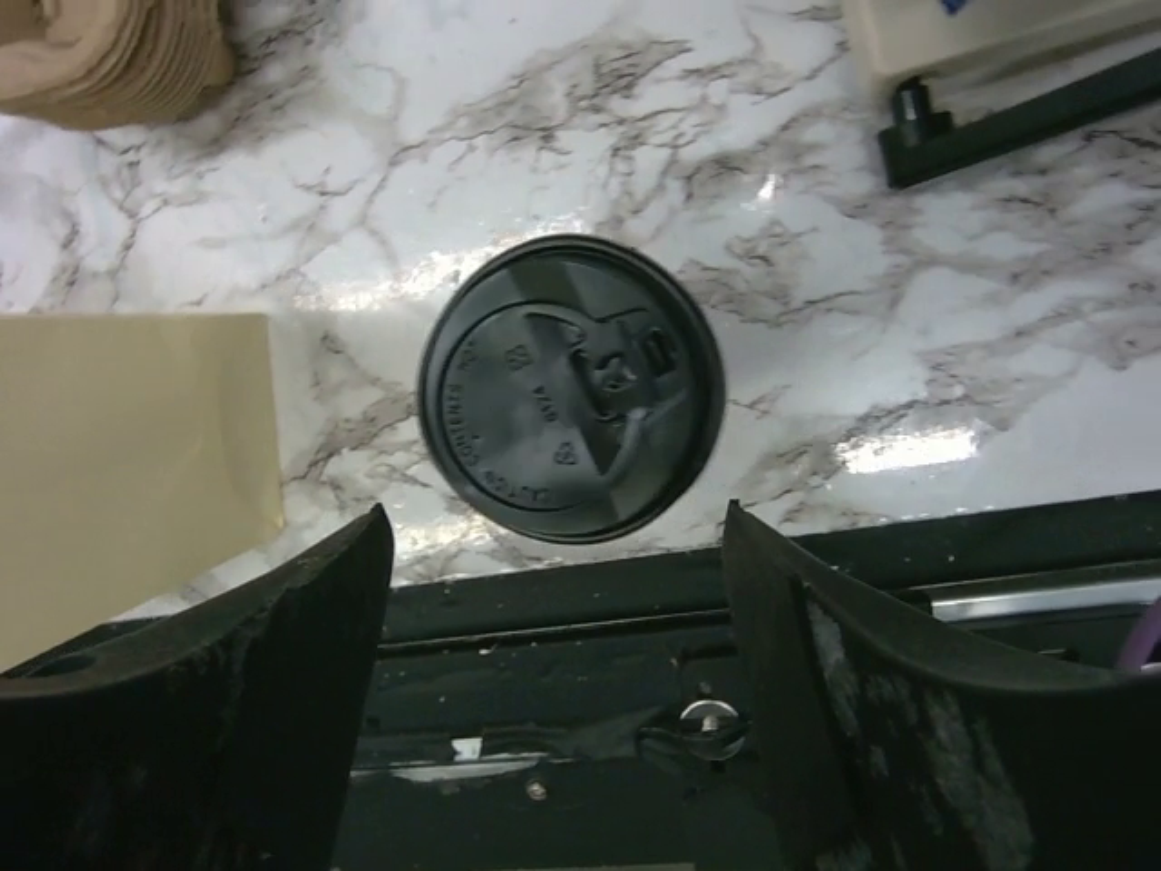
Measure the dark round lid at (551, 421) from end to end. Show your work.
Physical size ≈ 8.7 cm
Edge pixels: (489, 515), (656, 265)
Size in pixels = sqrt((656 - 489)^2 + (515 - 265)^2) = 301 px
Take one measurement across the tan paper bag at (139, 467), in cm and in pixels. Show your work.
Physical size ≈ 11.1 cm
Edge pixels: (138, 317), (140, 604)
Size in pixels = sqrt((140 - 138)^2 + (604 - 317)^2) = 287 px
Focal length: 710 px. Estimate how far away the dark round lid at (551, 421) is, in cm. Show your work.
Depth = focal length * physical size / size in pixels = 710 * 8.7 / 301 = 20.5 cm
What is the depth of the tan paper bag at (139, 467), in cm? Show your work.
Depth = focal length * physical size / size in pixels = 710 * 11.1 / 287 = 27.5 cm
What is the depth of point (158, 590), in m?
0.28
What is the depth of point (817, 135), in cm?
27.9
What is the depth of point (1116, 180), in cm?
26.1
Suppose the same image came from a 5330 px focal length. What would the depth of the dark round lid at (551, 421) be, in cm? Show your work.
Depth = focal length * physical size / size in pixels = 5330 * 8.7 / 301 = 154.1 cm
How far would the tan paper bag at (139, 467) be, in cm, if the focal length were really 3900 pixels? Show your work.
Depth = focal length * physical size / size in pixels = 3900 * 11.1 / 287 = 150.8 cm
